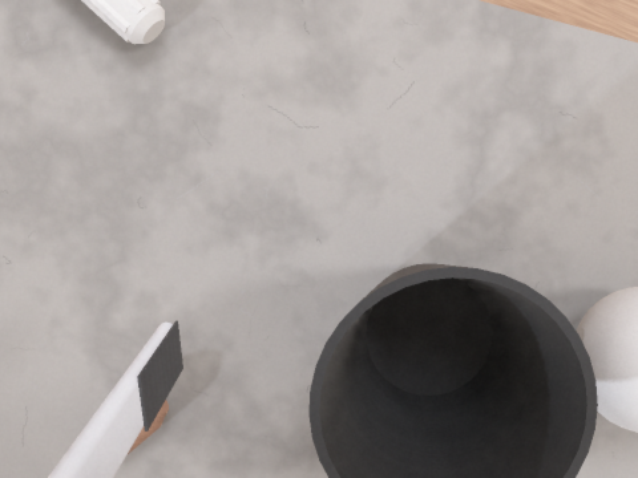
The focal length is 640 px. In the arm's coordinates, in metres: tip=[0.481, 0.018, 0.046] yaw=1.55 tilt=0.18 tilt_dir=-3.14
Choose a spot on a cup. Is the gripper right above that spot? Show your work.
Cup: at (453, 381)
Where the gripper would land: (402, 282)
Offset right in the image: about 0.022 m
Offset up in the image: about -0.048 m
Image right, in the arm's axes = (cos(yaw), sin(yaw)) = (cos(1.55), sin(1.55)) = (0.021, 1.000)
Image up, in the arm's axes = (-sin(yaw), cos(yaw)) = (-1.000, 0.021)
Move = offset right * image right + offset up * image up = 0.022 * (0.021, 1.000) + (-0.048) * (-1.000, 0.021) = (0.048, 0.021) m
New position = tip + move = (0.481, 0.018) + (0.048, 0.021) = (0.529, 0.039) m
Distance to move = sqrt(0.048^2 + 0.021^2) = 0.052 m
Lined up (within 0.02 m)? 0.052 >= 0.02, so no
